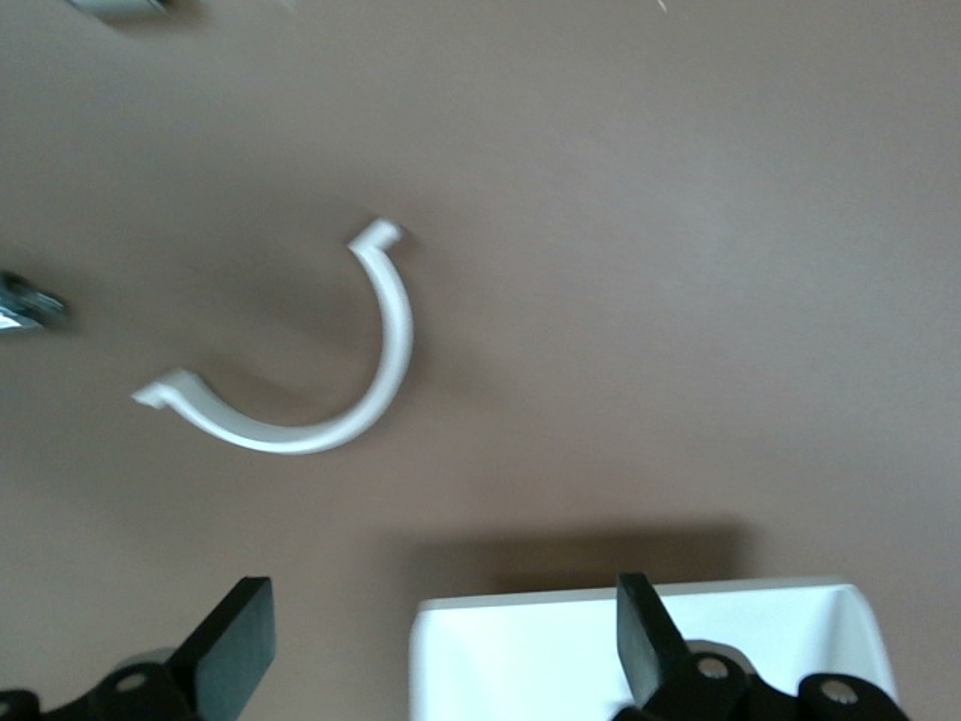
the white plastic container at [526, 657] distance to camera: 14.3 inches
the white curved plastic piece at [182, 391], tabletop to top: 0.9 inches
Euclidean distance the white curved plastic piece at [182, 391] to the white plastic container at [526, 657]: 10.8 inches
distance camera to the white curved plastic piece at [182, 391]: 14.4 inches
